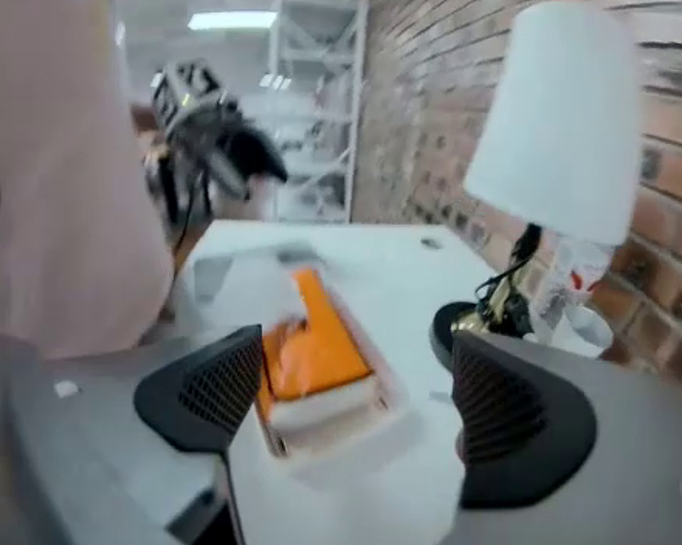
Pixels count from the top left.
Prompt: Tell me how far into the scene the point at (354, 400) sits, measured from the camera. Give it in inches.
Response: 7.8in

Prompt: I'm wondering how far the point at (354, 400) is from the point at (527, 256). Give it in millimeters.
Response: 215mm

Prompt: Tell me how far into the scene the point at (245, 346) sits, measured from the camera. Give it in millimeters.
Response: 86mm

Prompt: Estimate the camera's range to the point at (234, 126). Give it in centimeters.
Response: 25.4cm

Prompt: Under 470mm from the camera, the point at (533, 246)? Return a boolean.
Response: True

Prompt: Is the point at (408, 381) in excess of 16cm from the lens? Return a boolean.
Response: True

